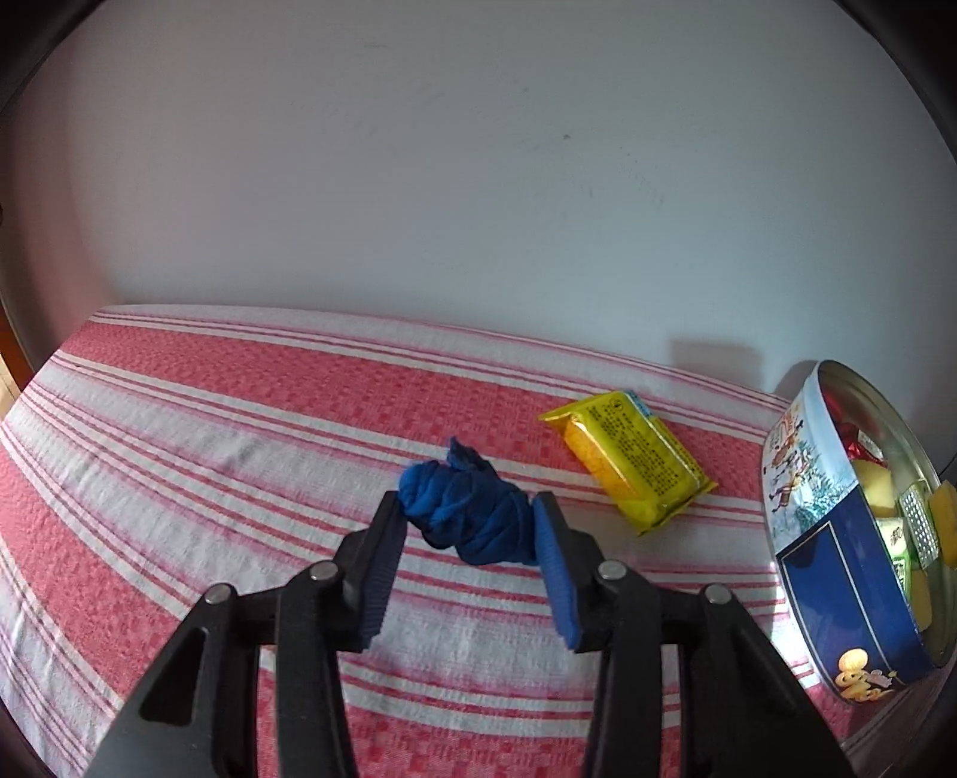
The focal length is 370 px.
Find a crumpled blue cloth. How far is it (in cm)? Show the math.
Position in the image: (478, 530)
Opposite edges: (443, 549), (502, 479)
Size in pixels = sqrt((502 - 443)**2 + (549 - 479)**2) = 92 px
True size ~ 2.9 cm
Depth = focal length * true size / size in pixels = 370 * 2.9 / 92 = 11.7 cm
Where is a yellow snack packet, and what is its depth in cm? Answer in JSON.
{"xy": [634, 458], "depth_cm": 15.7}
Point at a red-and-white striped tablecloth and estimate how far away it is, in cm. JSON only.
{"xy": [209, 431], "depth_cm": 16.8}
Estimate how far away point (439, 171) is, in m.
0.185
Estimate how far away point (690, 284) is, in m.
0.206
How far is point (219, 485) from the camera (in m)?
0.147
